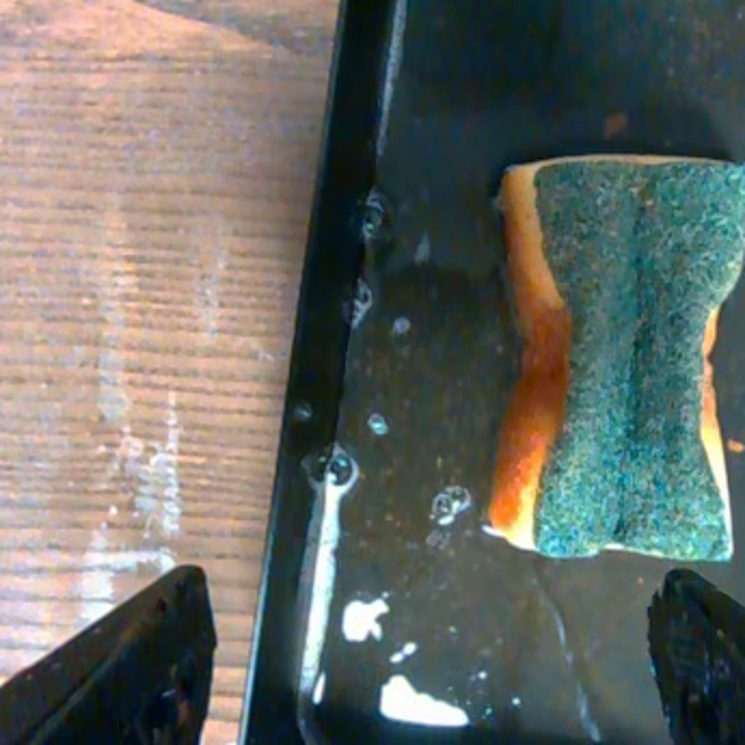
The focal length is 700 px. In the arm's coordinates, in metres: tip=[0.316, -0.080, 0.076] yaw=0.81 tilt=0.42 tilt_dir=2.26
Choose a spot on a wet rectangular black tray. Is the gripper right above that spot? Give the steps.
Wet rectangular black tray: at (683, 61)
Going straight down, the gripper lands at: (412, 478)
Gap right in the picture ~ 0.066 m
Gap up in the picture ~ 0.104 m
Picture right, in the arm's axes = (cos(yaw), sin(yaw)) = (cos(0.81), sin(0.81)) = (0.689, 0.724)
Picture up, in the arm's axes = (-sin(yaw), cos(yaw)) = (-0.724, 0.689)
Move = gap right * picture right + gap up * picture up = 0.066 * (0.689, 0.724) + 0.104 * (-0.724, 0.689) = (-0.030, 0.119) m
Goal = tip + move = (0.316, -0.080) + (-0.030, 0.119) = (0.286, 0.039) m
Length of the move = sqrt((-0.030)**2 + 0.119**2) = 0.123 m
Lined up (within 0.02 m)? 0.123 >= 0.02, so no
